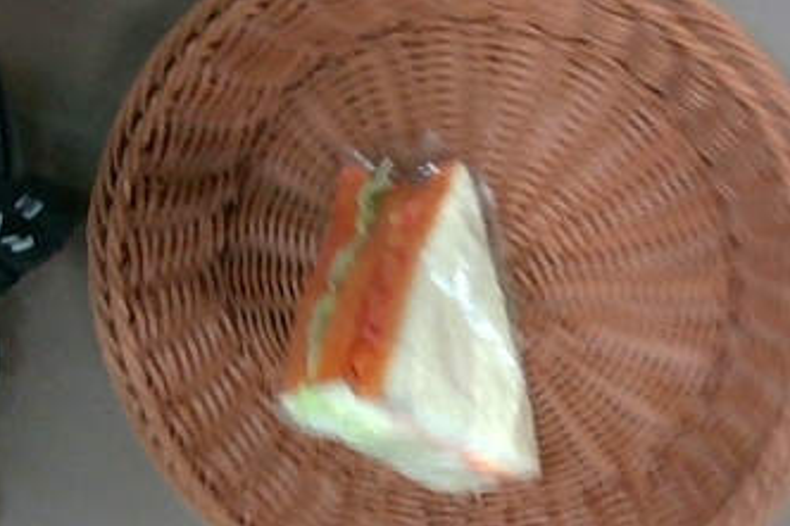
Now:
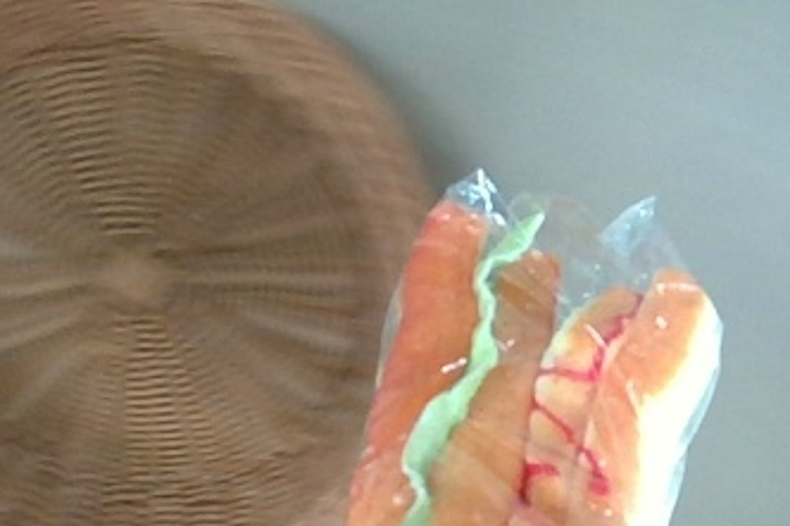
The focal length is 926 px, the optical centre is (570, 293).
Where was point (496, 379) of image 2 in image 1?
moved
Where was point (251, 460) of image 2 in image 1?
[585, 490]
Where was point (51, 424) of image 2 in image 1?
hidden
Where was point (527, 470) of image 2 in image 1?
moved
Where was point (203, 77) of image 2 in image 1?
[566, 64]
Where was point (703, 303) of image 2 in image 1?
moved
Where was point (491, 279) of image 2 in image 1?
moved
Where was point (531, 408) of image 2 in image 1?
moved
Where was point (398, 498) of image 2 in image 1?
moved
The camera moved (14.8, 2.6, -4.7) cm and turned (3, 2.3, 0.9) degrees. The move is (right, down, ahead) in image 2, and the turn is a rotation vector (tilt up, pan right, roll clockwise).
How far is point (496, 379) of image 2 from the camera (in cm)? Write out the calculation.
In image 1: it moved, so can't triangulate
Depth by eye ≈ 11.9 cm
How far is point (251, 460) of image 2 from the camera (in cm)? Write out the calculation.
In image 1: (585, 490)
Lens distortion: small
With the camera's turn undone = (585, 490) rotated by (-3, -2.3, -0.9) degrees = (551, 541)
Parallax in x = 551 − 251 = 300 px
Pixels from centre = 551 − 570 = -19 px
Depth = (focal length × move right − pixels from centre × move ahead) ÷ parallax = (926 × 14.8 − (-19) × (-4.7)) ÷ 300 = (13704.8 − 89.3) ÷ 300 = 13615.5 ÷ 300 = 45.4 cm
